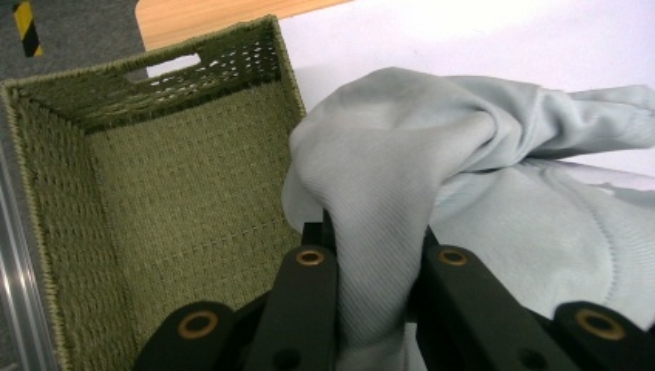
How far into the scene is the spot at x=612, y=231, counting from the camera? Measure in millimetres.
128

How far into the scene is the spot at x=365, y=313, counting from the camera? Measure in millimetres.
72

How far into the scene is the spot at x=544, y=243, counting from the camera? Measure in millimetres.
126

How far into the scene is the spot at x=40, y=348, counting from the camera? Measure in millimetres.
1033

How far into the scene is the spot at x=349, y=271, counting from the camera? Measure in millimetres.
76

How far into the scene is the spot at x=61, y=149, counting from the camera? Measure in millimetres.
351

